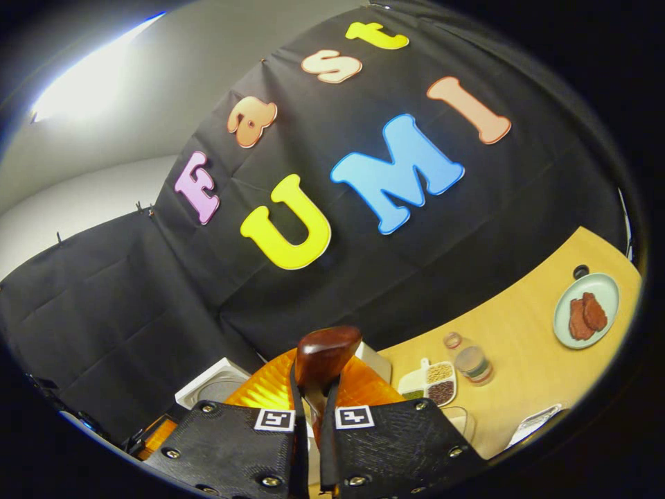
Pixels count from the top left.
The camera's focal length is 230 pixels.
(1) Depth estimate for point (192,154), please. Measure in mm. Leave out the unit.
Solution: 826
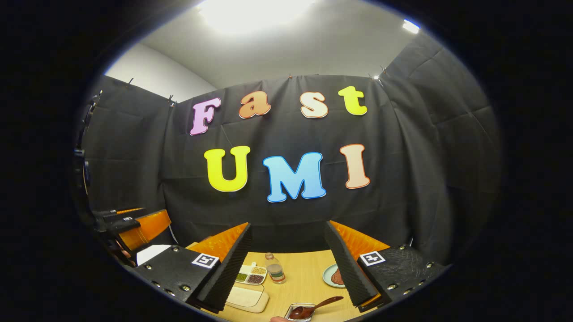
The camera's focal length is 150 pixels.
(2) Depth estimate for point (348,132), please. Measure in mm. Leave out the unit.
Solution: 894
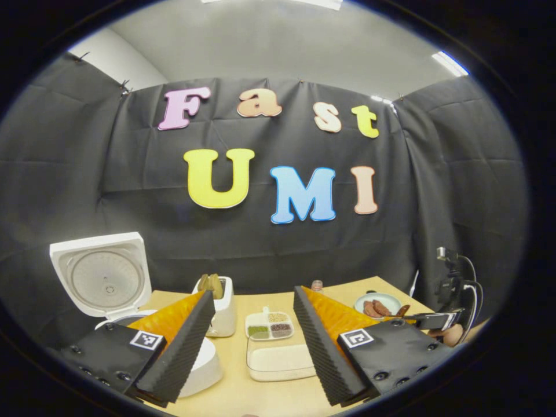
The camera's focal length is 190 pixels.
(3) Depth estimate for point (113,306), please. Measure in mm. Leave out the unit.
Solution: 285
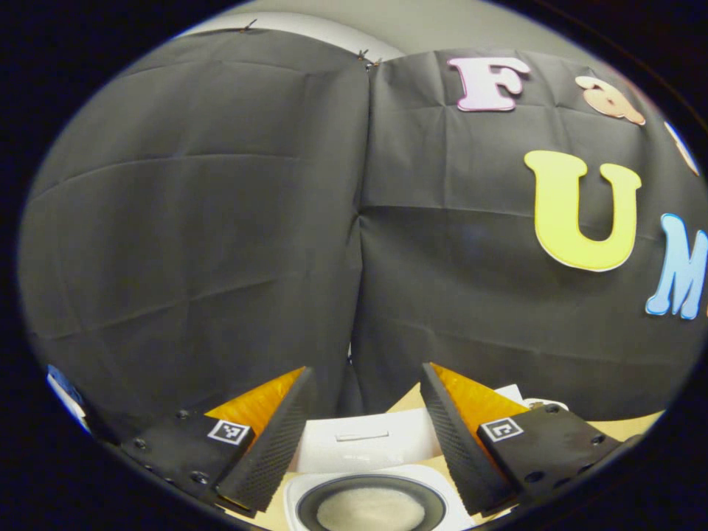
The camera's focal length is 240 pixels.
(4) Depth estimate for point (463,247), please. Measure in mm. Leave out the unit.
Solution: 594
